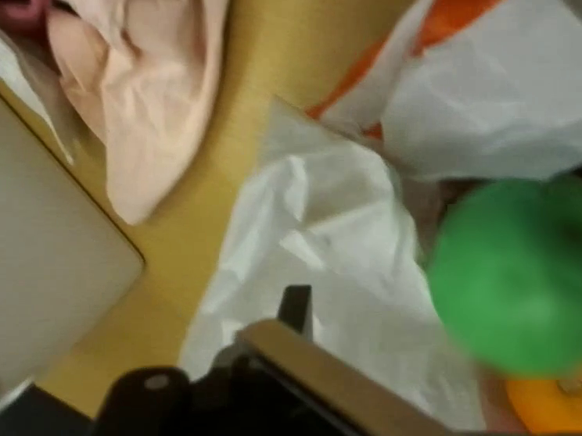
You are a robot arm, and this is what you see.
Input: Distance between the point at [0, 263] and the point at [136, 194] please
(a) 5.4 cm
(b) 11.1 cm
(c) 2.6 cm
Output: b
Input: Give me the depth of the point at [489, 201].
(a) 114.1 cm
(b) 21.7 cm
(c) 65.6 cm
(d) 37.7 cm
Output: b
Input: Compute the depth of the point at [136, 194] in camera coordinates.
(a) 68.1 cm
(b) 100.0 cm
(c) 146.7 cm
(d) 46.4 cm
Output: d
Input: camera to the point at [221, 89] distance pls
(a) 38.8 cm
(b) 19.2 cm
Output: a
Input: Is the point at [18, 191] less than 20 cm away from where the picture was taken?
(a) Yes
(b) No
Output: b
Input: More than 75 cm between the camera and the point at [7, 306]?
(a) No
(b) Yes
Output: a
